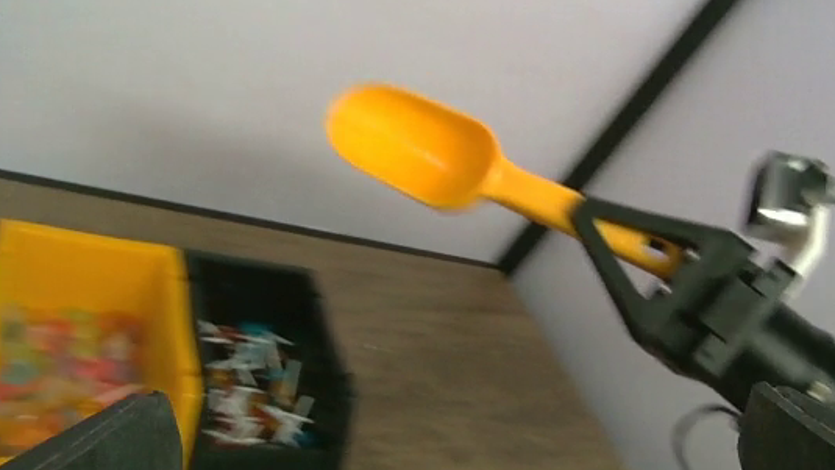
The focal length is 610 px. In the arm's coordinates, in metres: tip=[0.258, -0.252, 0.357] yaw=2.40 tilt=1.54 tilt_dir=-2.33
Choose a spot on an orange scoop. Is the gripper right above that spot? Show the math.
Orange scoop: at (425, 149)
Going straight down, the gripper lands: below the picture
Error right in the picture ≈ 0.017 m
Error up in the picture ≈ 0.284 m
Picture right, in the arm's axes = (cos(yaw), sin(yaw)) = (cos(2.40), sin(2.40)) = (-0.737, 0.675)
Picture up, in the arm's axes = (-sin(yaw), cos(yaw)) = (-0.675, -0.737)
Move = error right × picture right + error up × picture up = 0.017 × (-0.737, 0.675) + 0.284 × (-0.675, -0.737) = (-0.204, -0.198) m
Goal = tip + move = (0.258, -0.252) + (-0.204, -0.198) = (0.054, -0.450) m
Length of the move = √((-0.204)² + (-0.198)²) = 0.284 m
Lined up (within 0.02 m)? 0.284 ≥ 0.02, so no
